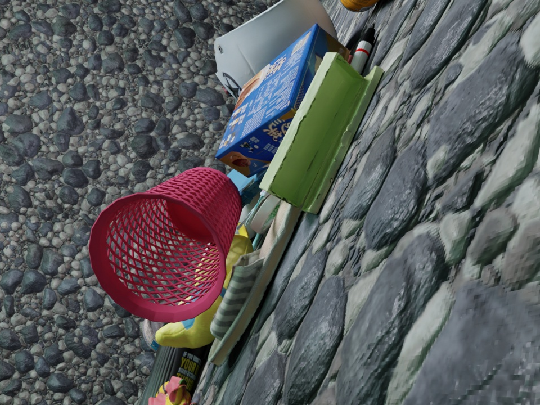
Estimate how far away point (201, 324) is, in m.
0.805
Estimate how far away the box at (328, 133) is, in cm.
62.5
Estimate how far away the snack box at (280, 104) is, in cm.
76.6
